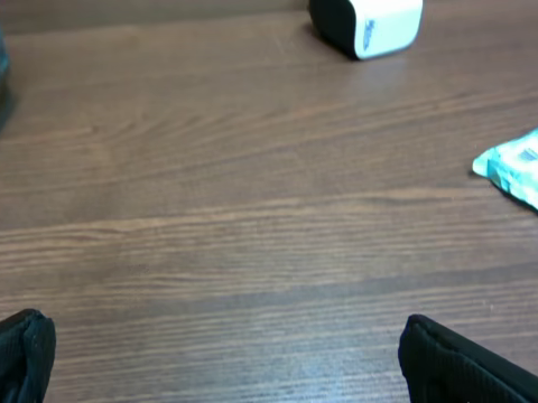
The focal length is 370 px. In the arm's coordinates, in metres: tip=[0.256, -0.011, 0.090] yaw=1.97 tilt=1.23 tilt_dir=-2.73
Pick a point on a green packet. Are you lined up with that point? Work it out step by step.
Green packet: pixel (530, 166)
Where the gripper would land if it went straight down: below the picture
Offset right in the picture ≈ 0.215 m
Offset up in the picture ≈ 0.154 m
Picture right, in the arm's axes = (cos(yaw), sin(yaw)) = (cos(1.97), sin(1.97)) = (-0.389, 0.921)
Picture up, in the arm's axes = (-sin(yaw), cos(yaw)) = (-0.921, -0.389)
Move = offset right × picture right + offset up × picture up = 0.215 × (-0.389, 0.921) + 0.154 × (-0.921, -0.389) = (-0.225, 0.138) m
New position = tip + move = (0.256, -0.011) + (-0.225, 0.138) = (0.031, 0.127) m
Distance to move = √((-0.225)² + 0.138²) = 0.264 m
Lined up (within 0.02 m)? 0.264 ≥ 0.02, so no
